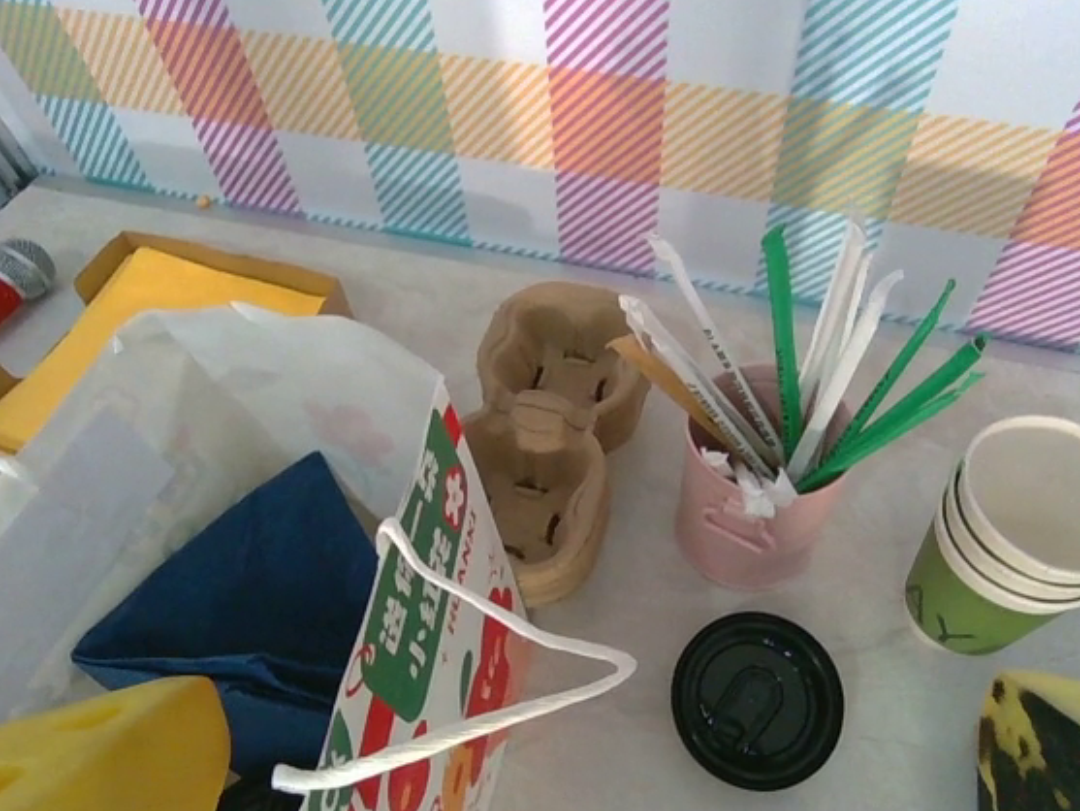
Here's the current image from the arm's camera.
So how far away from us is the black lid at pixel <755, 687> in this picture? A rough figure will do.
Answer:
I'd say 17 in.
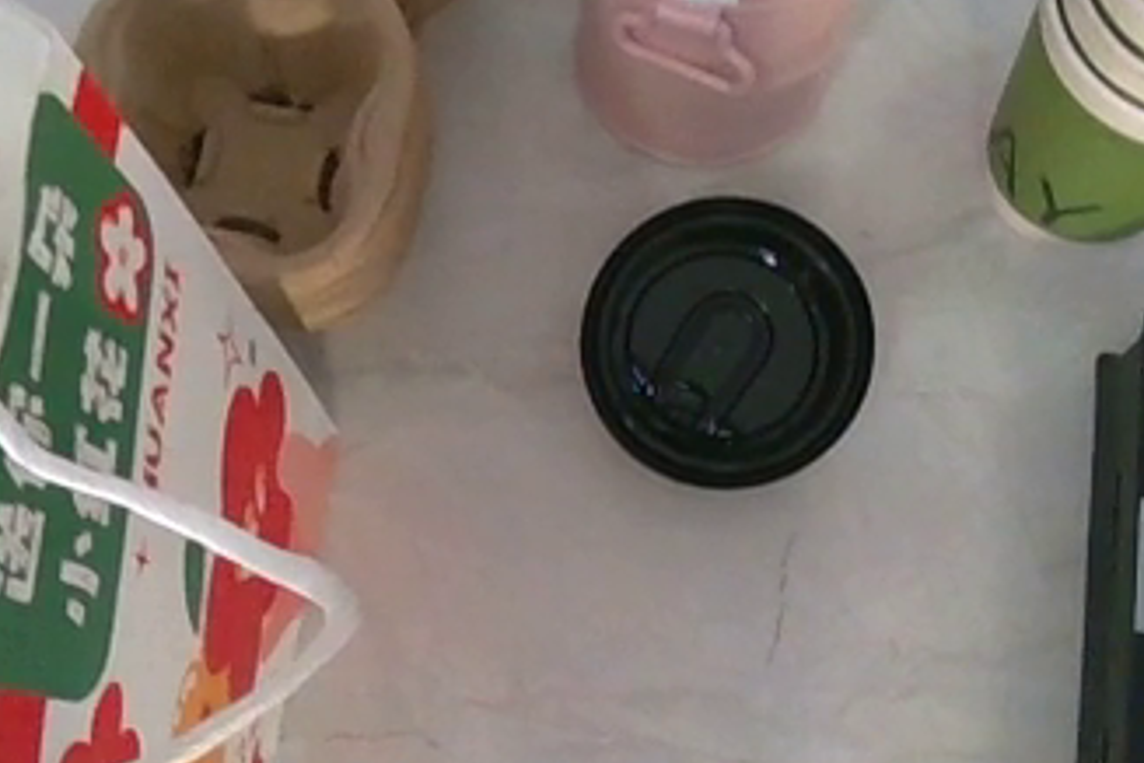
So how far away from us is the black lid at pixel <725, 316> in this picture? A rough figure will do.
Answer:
I'd say 17 in.
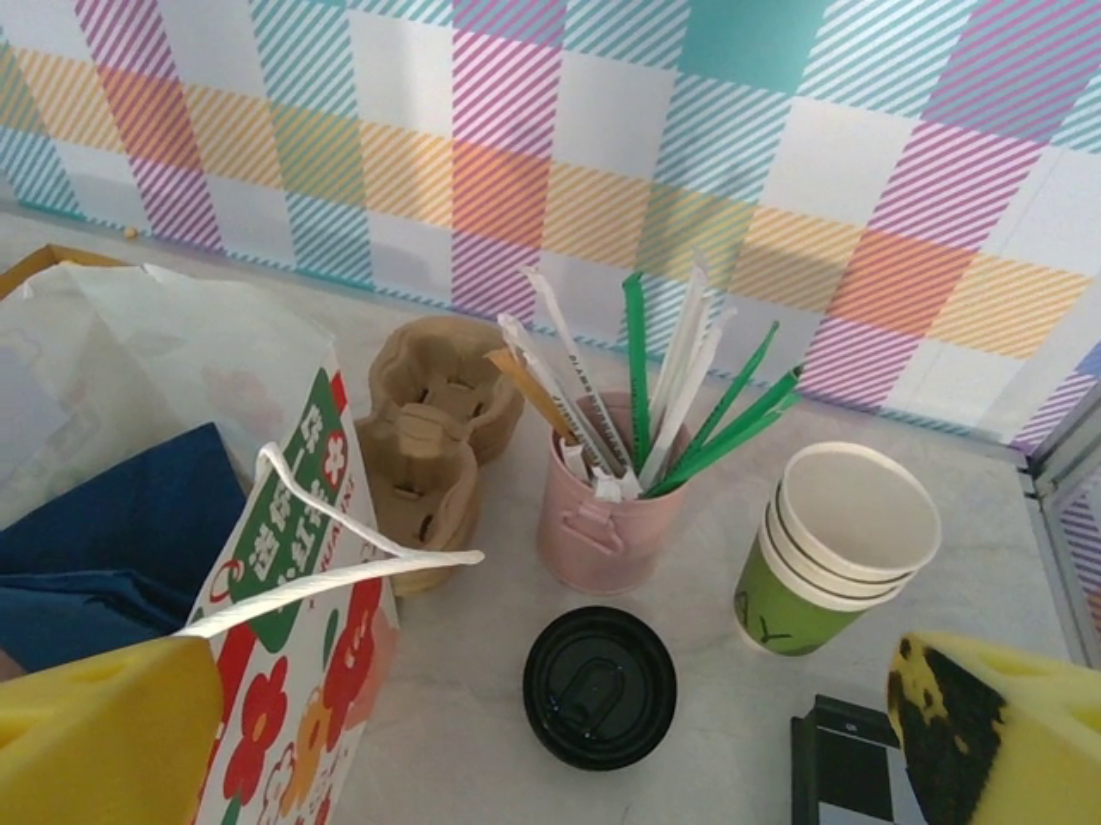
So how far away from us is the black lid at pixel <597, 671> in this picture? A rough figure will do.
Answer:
I'd say 16 in.
